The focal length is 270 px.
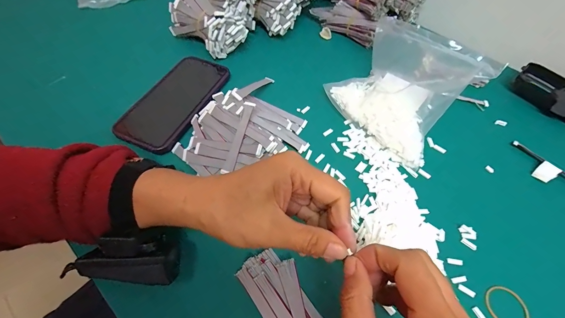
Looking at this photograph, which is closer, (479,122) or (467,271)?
(467,271)

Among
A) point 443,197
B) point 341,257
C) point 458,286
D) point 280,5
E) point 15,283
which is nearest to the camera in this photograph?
point 341,257

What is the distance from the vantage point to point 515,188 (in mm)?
308

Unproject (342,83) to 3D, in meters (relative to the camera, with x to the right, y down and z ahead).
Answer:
(0.082, -0.102, 0.363)

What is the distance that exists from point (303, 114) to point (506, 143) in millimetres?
263

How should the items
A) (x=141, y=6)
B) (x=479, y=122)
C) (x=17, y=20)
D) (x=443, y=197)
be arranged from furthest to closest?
(x=17, y=20), (x=141, y=6), (x=479, y=122), (x=443, y=197)

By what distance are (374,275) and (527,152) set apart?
299mm

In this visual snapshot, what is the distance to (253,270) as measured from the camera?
240mm

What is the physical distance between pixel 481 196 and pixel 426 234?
94 mm

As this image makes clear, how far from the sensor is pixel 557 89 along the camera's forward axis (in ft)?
1.206

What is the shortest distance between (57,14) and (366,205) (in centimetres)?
101.8

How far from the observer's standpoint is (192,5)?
0.396 meters

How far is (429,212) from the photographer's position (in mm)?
287

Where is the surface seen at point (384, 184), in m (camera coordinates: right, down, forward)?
(0.114, 0.029, 0.301)

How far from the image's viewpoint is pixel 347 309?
158 millimetres

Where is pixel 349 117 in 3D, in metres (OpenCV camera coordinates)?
(0.088, -0.055, 0.353)

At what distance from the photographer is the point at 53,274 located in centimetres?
96.2

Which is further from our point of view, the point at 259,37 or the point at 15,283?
the point at 15,283

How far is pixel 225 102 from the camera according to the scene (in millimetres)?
327

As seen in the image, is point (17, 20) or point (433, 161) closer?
point (433, 161)

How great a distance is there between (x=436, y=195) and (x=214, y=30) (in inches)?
13.84

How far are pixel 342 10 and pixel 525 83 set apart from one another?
0.287m

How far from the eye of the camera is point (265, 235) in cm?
17.4
